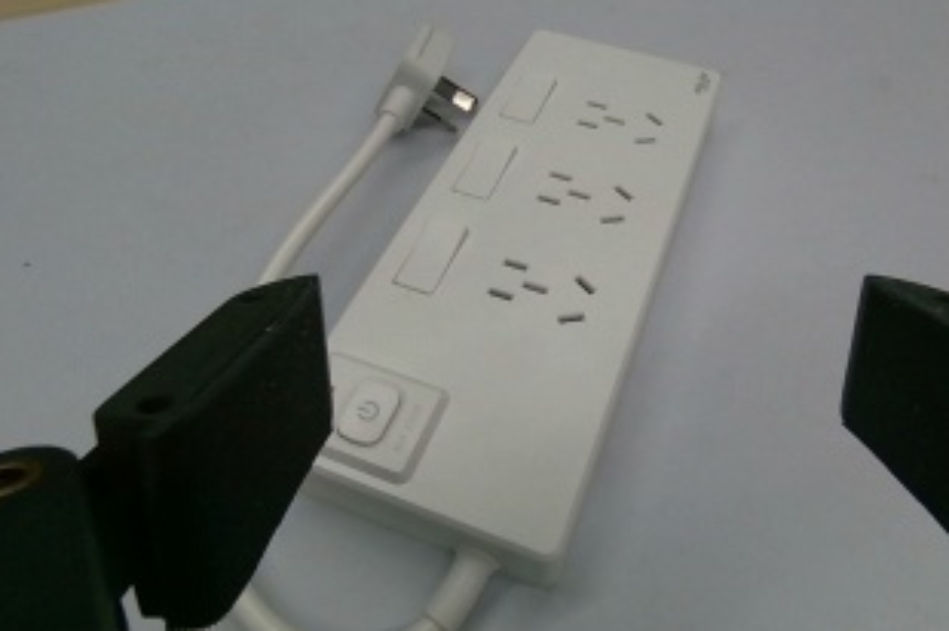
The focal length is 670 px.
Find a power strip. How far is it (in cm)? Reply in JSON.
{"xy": [485, 335], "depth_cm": 19.7}
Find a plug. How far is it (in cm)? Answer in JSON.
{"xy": [420, 90], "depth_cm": 26.2}
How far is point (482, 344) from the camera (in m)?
0.195
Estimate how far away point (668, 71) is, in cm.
27.3
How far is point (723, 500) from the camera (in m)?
0.195
